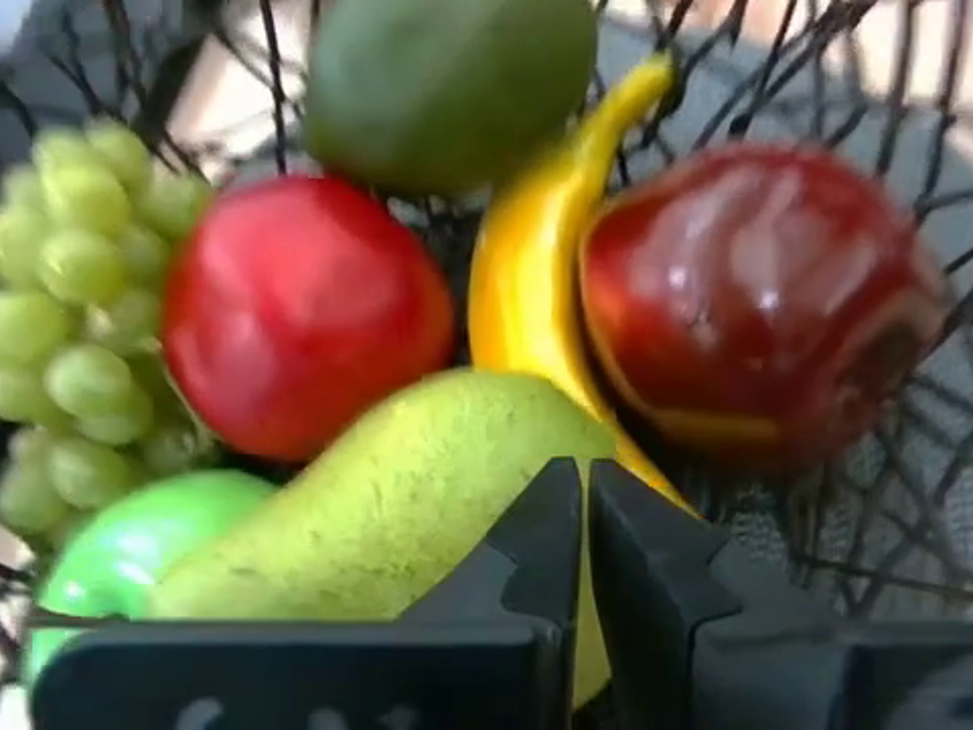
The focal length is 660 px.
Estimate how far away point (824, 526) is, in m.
0.189
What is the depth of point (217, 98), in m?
0.303
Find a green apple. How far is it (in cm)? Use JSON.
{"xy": [169, 518], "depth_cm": 15.3}
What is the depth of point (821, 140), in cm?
22.7
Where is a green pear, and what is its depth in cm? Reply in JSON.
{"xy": [378, 520], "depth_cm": 11.4}
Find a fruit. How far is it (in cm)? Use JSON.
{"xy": [309, 301], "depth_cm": 15.7}
